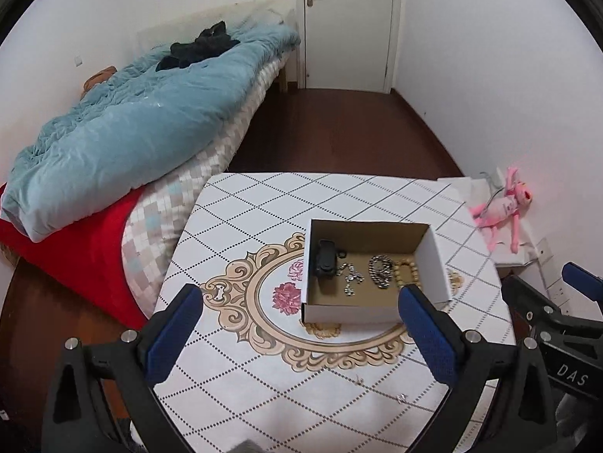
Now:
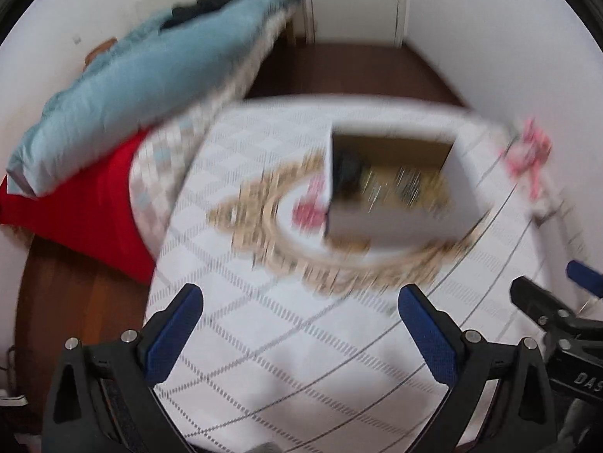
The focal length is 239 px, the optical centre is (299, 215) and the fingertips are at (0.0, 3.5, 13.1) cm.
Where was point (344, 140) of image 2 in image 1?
[322, 226]
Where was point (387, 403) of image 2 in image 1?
[359, 452]
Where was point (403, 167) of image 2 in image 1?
[377, 253]
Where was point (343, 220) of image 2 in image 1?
[316, 310]
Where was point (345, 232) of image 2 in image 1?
[319, 319]
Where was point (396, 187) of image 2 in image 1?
[369, 273]
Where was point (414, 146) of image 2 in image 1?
[390, 229]
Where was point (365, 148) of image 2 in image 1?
[342, 233]
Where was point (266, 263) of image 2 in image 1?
[249, 339]
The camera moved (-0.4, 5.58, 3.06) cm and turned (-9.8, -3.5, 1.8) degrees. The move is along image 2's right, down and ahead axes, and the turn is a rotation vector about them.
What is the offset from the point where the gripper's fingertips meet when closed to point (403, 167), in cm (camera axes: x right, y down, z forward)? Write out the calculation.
In image 1: (377, 253)
Lens distortion: too large to triangulate
Depth ≈ 31.0 cm
Right of the camera ≈ 14.8 cm
Down from the camera ≈ -6.8 cm
Offset = (right, down, depth) − fingertips = (14.8, -6.8, 31.0) − (0.0, 3.5, 13.1) = (14.8, -10.3, 17.9) cm
Between the fingers? no
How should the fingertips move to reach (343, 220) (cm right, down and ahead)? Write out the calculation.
In image 1: (316, 310)
Lens distortion: too large to triangulate
Depth ≈ 22.7 cm
Right of the camera = (x − centre x) × depth / focal length = (343 − 299) × 22.7 / 239 = 4.2 cm
Down from the camera = (y − centre y) × depth / focal length = (220 − 215) × 22.7 / 239 = 0.5 cm
Offset = (right, down, depth) − fingertips = (4.2, 0.5, 22.7) − (0.0, 3.5, 13.1) = (4.2, -3.0, 9.6) cm
Between the fingers? no
